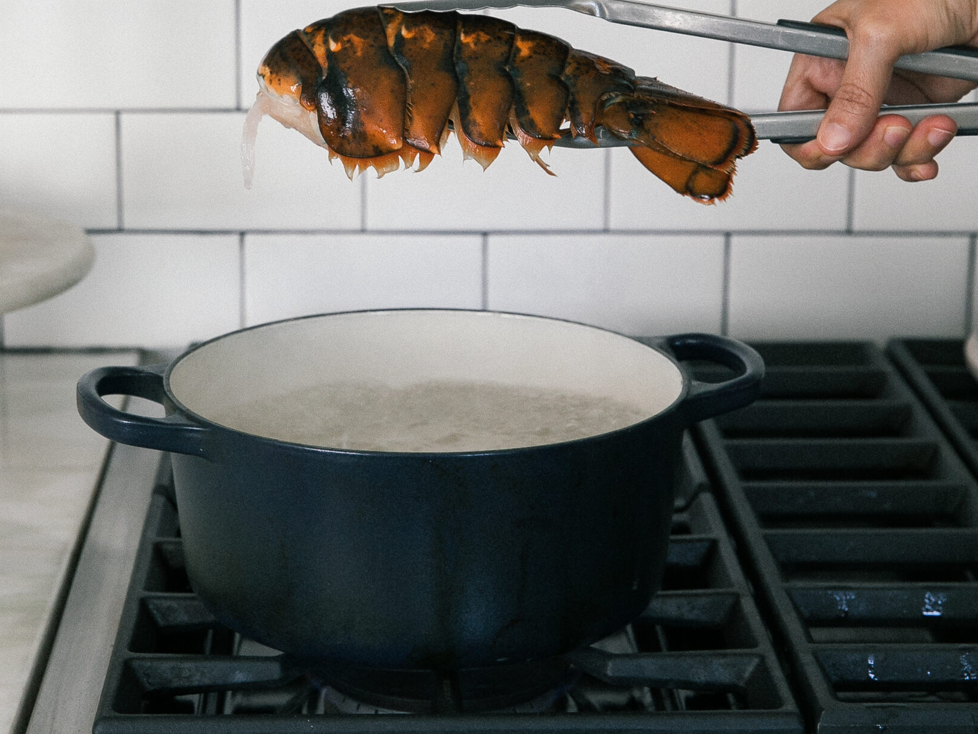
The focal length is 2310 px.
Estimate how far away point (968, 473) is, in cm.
127.4
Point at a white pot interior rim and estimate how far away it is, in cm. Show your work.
Pixel: (420, 359)
Endpoints: (166, 373), (669, 359)
Size in pixels = √((669 - 166)² + (373 - 359)²) = 503 px
Physical size ≈ 26.5 cm
Depth = focal length · physical size / size in pixels = 2310 · 26.5 / 503 = 121.7 cm
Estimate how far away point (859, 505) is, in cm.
124.7
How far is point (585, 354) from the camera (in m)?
1.207
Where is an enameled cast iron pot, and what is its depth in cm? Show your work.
Pixel: (424, 508)
Endpoints: (97, 430), (674, 485)
Size in pixels = √((674 - 97)² + (485 - 430)²) = 580 px
Physical size ≈ 26.3 cm
Depth = focal length · physical size / size in pixels = 2310 · 26.3 / 580 = 104.7 cm
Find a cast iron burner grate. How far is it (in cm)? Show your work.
Pixel: (463, 722)
Endpoints: (100, 704), (783, 686)
Size in pixels = √((783 - 100)² + (704 - 686)²) = 683 px
Physical size ≈ 31.8 cm
Depth = focal length · physical size / size in pixels = 2310 · 31.8 / 683 = 107.6 cm
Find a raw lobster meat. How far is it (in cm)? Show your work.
Pixel: (479, 97)
Endpoints: (258, 70), (752, 134)
Size in pixels = √((752 - 258)² + (134 - 70)²) = 498 px
Physical size ≈ 24.6 cm
Depth = focal length · physical size / size in pixels = 2310 · 24.6 / 498 = 114.1 cm
